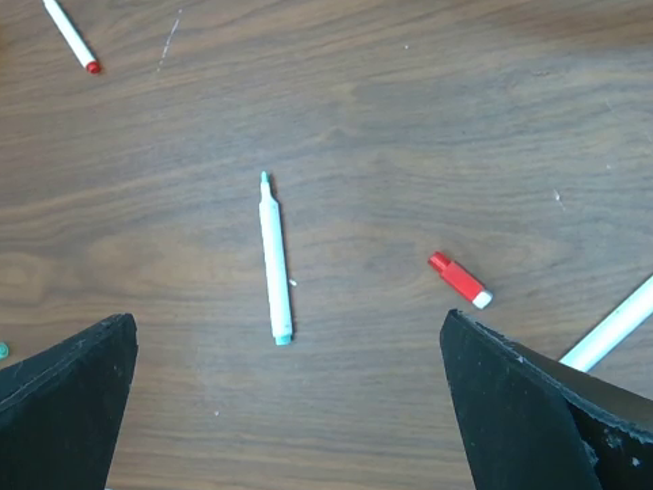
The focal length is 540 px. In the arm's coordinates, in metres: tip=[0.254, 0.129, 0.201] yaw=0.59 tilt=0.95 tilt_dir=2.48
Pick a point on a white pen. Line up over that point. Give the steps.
White pen: pixel (270, 217)
Spot straight below the gripper: (413, 291)
Error right in the picture ≈ -0.091 m
Error up in the picture ≈ 0.046 m
Picture right, in the arm's axes = (cos(yaw), sin(yaw)) = (cos(0.59), sin(0.59)) = (0.831, 0.556)
Picture up, in the arm's axes = (-sin(yaw), cos(yaw)) = (-0.556, 0.831)
Move = error right × picture right + error up × picture up = -0.091 × (0.831, 0.556) + 0.046 × (-0.556, 0.831) = (-0.101, -0.012) m
Target = tip + move = (0.254, 0.129) + (-0.101, -0.012) = (0.153, 0.117) m
Length of the move = √((-0.101)² + (-0.012)²) = 0.102 m
Lined up to begin with (within 0.02 m)? 0.102 ≥ 0.02, so no
